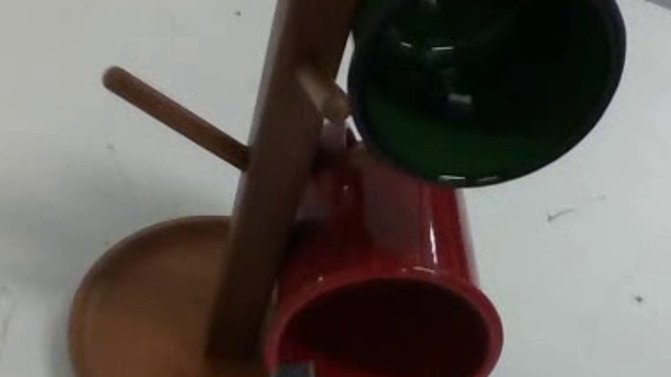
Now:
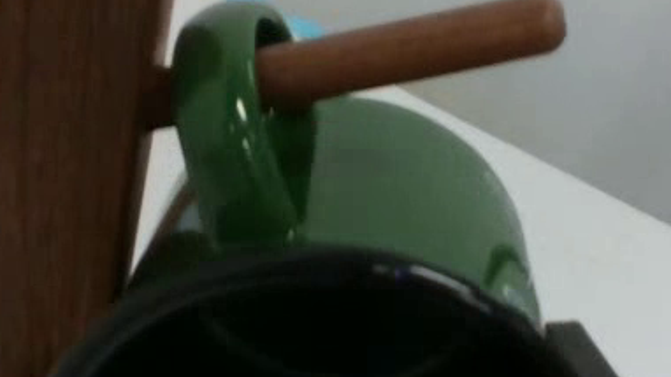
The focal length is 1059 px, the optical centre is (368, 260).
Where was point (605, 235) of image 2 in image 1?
out of view
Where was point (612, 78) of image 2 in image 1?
out of view
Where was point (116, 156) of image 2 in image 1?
out of view
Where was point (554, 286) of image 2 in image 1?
hidden
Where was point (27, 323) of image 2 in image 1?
[319, 4]
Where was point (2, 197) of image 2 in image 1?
out of view
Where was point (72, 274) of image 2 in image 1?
out of view
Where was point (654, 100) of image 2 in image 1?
out of view
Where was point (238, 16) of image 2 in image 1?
out of view
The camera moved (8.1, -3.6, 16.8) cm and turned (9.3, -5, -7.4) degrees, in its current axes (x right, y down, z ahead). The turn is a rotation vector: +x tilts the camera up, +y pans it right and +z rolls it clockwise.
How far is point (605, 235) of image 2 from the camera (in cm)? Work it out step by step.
In image 1: out of view, so can't triangulate
Estimated depth ≈ 62.1 cm
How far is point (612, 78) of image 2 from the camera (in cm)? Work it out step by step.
In image 1: out of view, so can't triangulate
Estimated depth ≈ 100.7 cm
